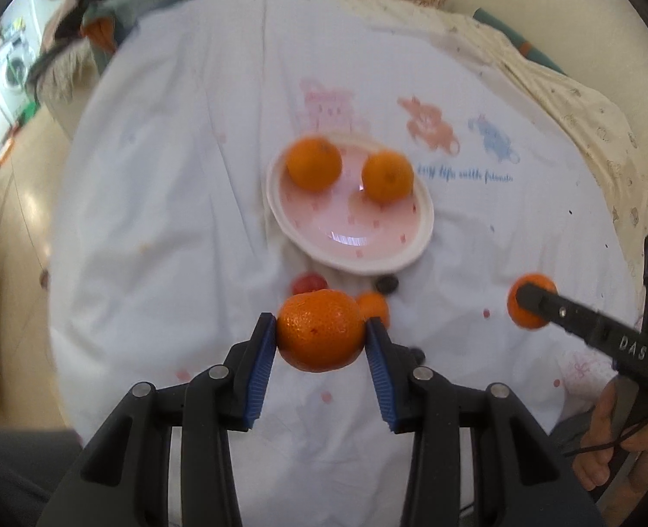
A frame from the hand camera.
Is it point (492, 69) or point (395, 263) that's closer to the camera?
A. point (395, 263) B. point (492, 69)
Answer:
A.
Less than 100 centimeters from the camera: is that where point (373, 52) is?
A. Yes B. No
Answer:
A.
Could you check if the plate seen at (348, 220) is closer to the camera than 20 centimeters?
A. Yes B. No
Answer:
B.
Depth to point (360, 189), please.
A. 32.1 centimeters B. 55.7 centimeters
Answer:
A.
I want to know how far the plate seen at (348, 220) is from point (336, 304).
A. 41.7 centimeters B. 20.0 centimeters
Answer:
B.
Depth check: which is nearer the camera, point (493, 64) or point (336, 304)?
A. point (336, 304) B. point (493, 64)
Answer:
A.
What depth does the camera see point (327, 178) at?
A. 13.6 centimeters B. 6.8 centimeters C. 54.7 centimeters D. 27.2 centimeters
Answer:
D.
